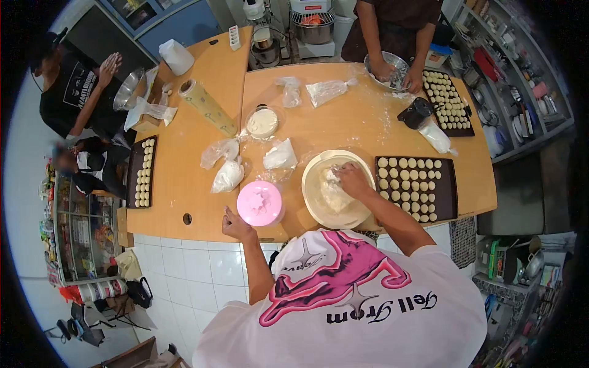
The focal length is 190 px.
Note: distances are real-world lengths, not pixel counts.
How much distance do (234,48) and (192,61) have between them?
0.256m

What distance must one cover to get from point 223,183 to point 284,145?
240 mm

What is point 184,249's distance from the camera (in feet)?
4.454

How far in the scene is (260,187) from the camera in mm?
483

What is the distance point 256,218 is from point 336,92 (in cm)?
53.9

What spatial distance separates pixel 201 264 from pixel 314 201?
4.144ft

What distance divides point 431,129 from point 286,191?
61.7 centimetres

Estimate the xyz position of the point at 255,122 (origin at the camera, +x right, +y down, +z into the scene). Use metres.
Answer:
(-0.145, -0.230, 0.651)

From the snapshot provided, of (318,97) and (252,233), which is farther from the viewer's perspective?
(318,97)

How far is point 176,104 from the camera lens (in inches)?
30.40

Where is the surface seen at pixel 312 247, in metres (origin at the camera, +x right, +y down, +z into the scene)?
(0.039, 0.134, 0.389)

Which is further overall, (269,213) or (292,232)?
(292,232)

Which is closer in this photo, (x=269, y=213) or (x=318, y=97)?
(x=269, y=213)

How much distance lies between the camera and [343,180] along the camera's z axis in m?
0.536

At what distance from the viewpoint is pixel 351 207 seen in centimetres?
59.6

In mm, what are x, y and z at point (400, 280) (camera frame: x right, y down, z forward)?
(147, 133, 209)

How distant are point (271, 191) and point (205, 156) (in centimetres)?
34.9

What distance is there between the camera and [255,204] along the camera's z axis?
0.463 meters

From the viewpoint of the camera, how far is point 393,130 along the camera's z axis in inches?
24.59

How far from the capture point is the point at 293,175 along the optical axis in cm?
63.7

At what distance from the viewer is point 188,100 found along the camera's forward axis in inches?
16.34
